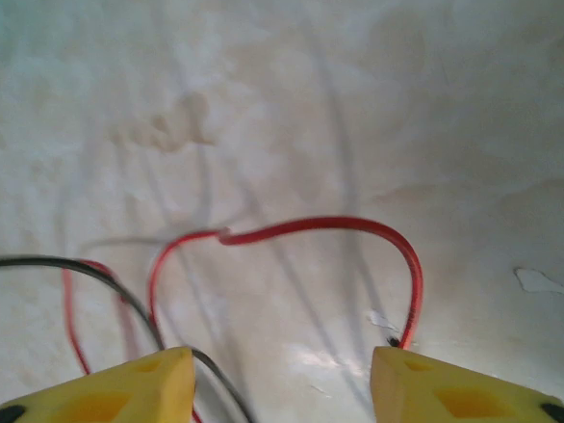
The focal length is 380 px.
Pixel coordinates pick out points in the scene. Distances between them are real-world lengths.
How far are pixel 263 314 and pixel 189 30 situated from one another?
0.452 feet

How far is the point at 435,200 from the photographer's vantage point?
0.416ft

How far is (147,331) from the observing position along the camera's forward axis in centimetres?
21.1

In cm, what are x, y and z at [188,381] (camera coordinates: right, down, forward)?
(-2.2, 3.9, 8.6)

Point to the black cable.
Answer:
[131, 296]

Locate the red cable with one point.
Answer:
(309, 224)

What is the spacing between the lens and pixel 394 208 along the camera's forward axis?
0.134m

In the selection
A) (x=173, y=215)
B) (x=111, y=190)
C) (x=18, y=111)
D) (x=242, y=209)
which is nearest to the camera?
(x=242, y=209)

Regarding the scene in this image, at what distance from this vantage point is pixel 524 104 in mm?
112

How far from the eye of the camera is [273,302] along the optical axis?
16.4cm

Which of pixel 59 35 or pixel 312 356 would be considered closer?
pixel 312 356

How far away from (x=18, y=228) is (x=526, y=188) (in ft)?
1.071

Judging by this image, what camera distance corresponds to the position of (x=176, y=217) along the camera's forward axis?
0.193 m

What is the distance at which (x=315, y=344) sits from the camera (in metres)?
0.154

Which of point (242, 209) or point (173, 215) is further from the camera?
point (173, 215)

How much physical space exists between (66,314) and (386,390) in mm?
247

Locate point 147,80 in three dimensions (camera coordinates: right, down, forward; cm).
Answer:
(-7.0, -6.9, 19.9)

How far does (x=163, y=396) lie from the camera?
68mm

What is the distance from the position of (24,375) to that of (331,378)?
0.909ft
